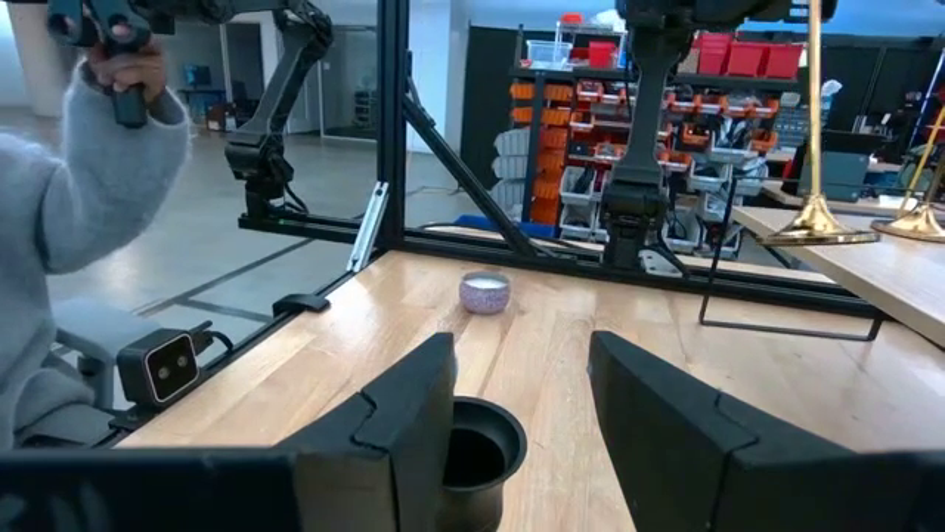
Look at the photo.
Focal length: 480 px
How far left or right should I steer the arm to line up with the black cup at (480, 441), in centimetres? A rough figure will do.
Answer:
Just about 1 centimetre left.
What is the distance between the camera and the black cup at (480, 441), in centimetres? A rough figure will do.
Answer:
The black cup at (480, 441) sits about 12 centimetres away.
